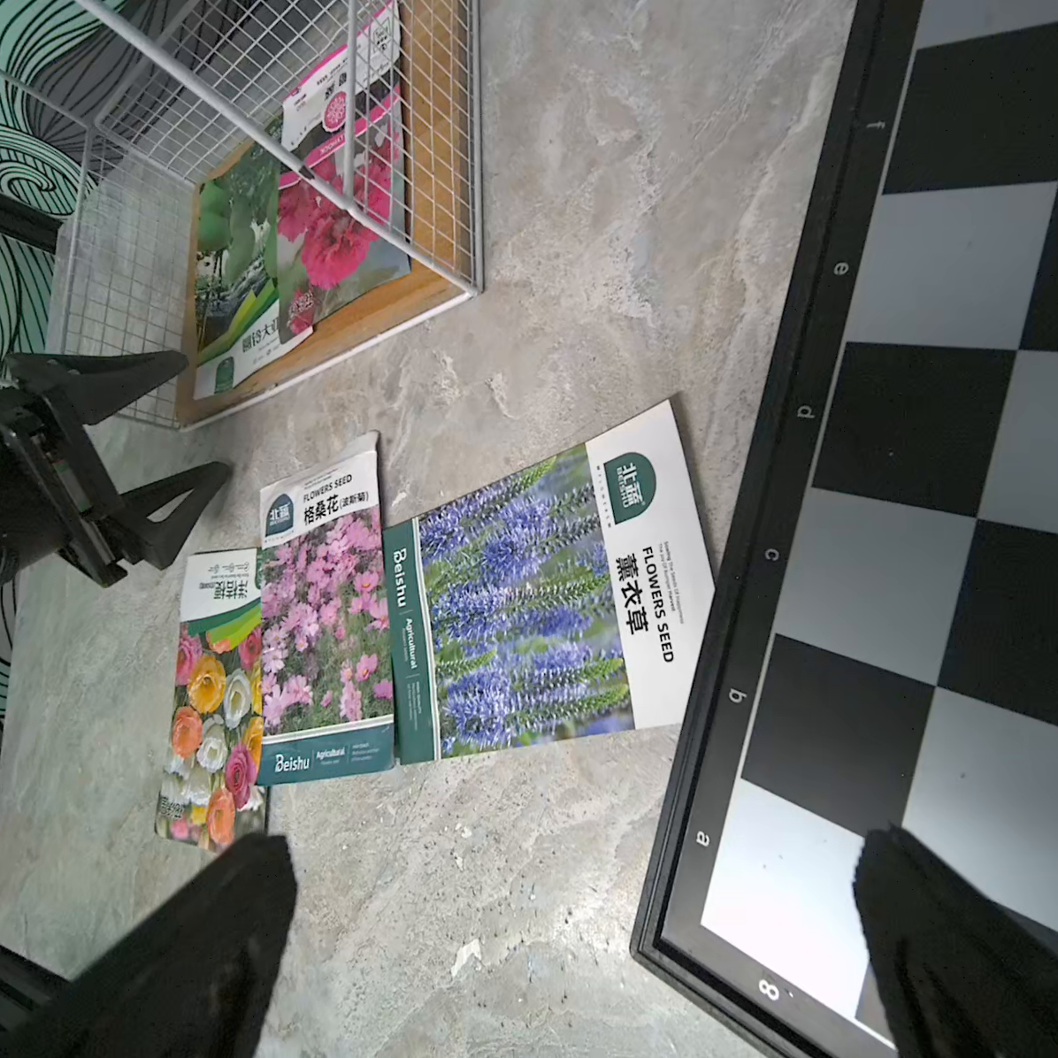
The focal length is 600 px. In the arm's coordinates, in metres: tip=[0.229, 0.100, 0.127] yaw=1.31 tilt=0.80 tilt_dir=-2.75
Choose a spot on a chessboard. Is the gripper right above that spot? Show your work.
Chessboard: pixel (1052, 647)
Where the gripper would land: (732, 755)
Offset right in the picture: about 0.074 m
Offset up in the picture: about 0.030 m
Picture right, in the arm's axes = (cos(yaw), sin(yaw)) = (cos(1.31), sin(1.31)) = (0.258, 0.966)
Picture up, in the arm's axes = (-sin(yaw), cos(yaw)) = (-0.966, 0.258)
Move = offset right * picture right + offset up * picture up = 0.074 * (0.258, 0.966) + 0.030 * (-0.966, 0.258) = (-0.010, 0.079) m
Target = tip + move = (0.229, 0.100) + (-0.010, 0.079) = (0.219, 0.179) m
Distance to move = sqrt((-0.010)^2 + 0.079^2) = 0.080 m
Lined up (within 0.02 m)? 0.080 >= 0.02, so no
